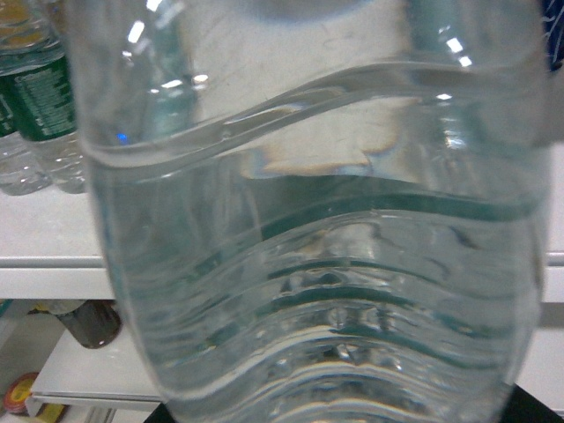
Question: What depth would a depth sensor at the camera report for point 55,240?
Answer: Around 11.8 inches.

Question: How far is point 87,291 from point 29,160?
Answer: Around 6.0 inches.

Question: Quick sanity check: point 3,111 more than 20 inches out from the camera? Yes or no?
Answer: No.

